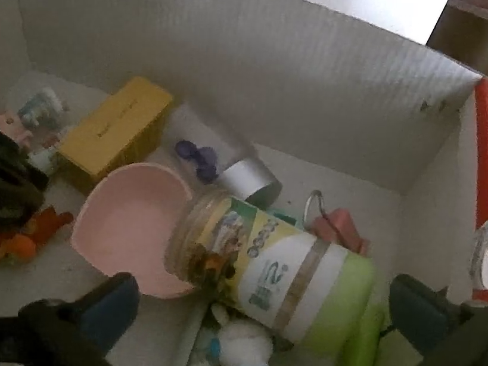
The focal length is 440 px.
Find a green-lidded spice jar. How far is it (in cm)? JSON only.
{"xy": [306, 287], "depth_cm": 16.5}
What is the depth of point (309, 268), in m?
0.167
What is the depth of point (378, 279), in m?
0.243
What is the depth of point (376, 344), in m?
0.206
